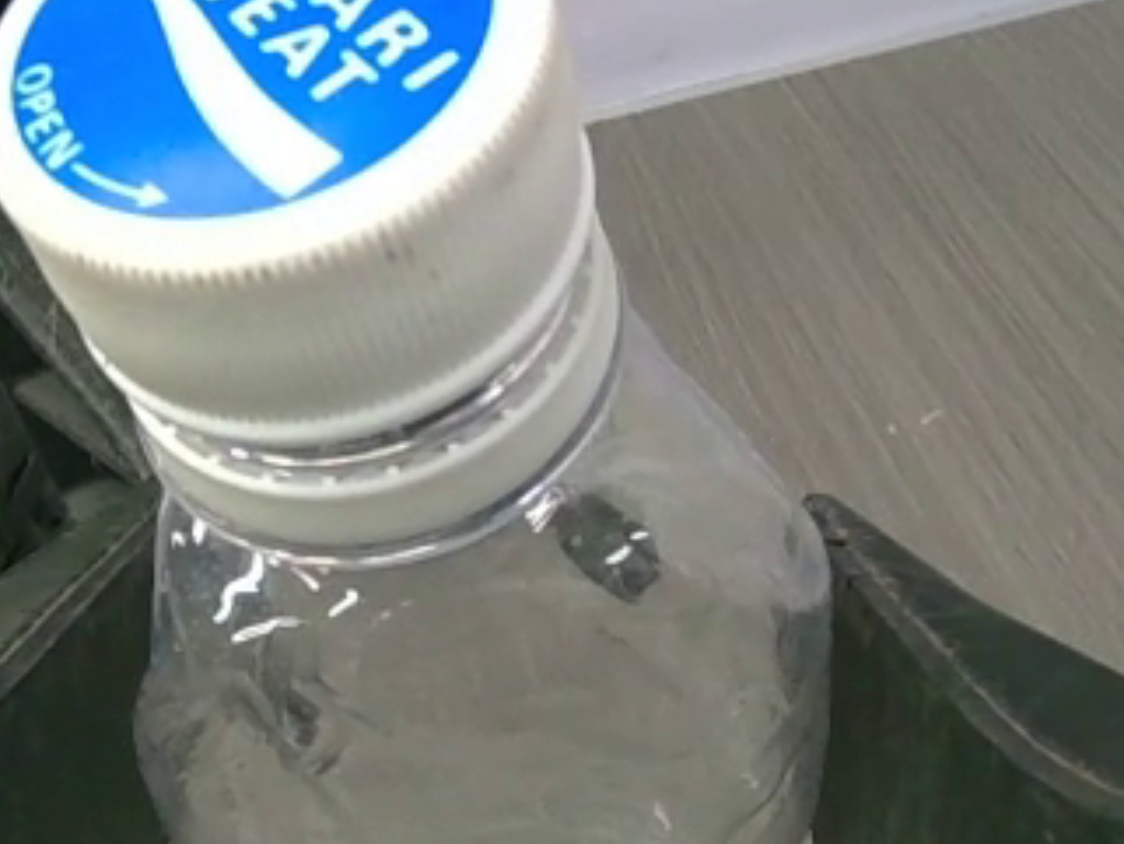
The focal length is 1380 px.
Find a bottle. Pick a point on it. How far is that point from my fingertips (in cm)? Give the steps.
Where the fingertips would meet: pixel (490, 518), depth ≈ 14.9 cm
Bottle: pixel (484, 705), depth ≈ 10.8 cm
Forward = object depth - fingertip depth = 10.8 - 14.9 = -4.1 cm
Right of the fingertips ≈ 0.0 cm
Down from the fingertips ≈ 1.0 cm
Distance = √(forward² + right² + down²) = √((-4.1)² + 0.0² + 1.0²) = 4.2 cm
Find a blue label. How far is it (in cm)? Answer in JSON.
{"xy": [274, 29], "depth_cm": 7.9}
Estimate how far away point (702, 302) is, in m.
0.621
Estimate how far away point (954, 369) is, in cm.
57.5
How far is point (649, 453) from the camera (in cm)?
10.7
